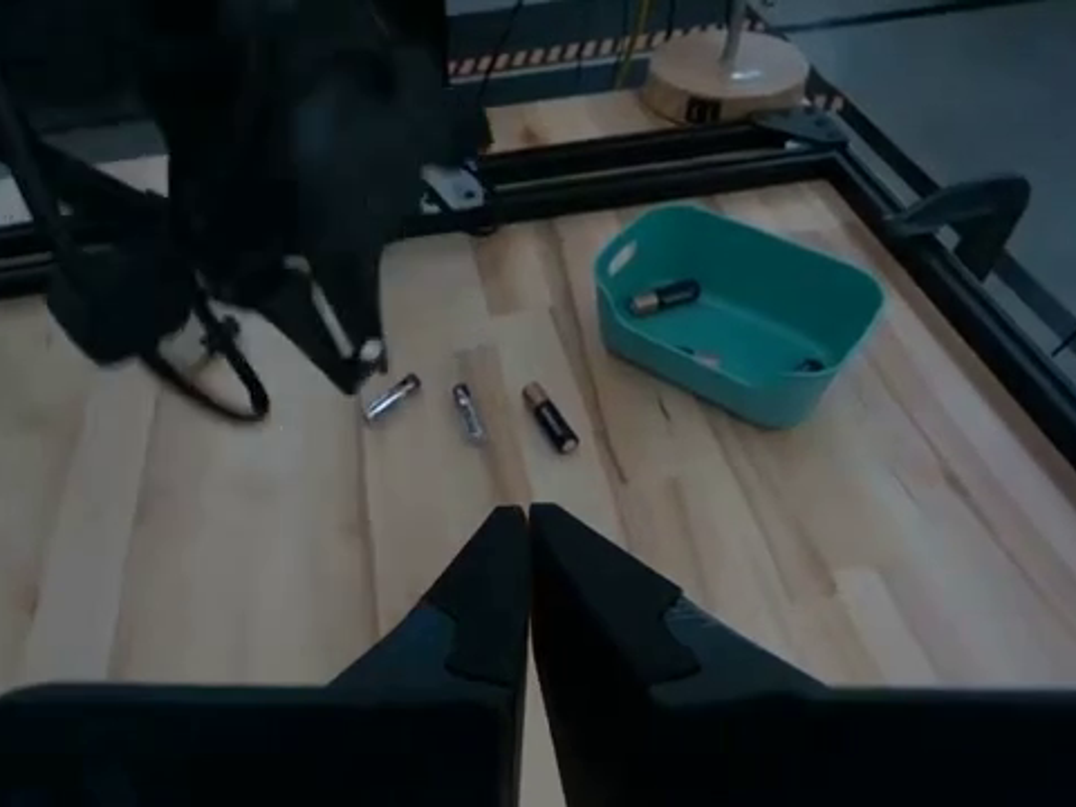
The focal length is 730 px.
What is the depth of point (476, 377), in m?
0.474
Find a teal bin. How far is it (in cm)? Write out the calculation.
Position in the image: (727, 314)
Edges: (604, 247), (843, 364)
Apparent size = sqrt((843 - 604)^2 + (364 - 247)^2) = 266 px
Physical size ≈ 16.3 cm
Distance = focal length * physical size / apparent size = 730 * 16.3 / 266 = 44.7 cm
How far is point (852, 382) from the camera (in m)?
0.447
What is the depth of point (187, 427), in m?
0.466
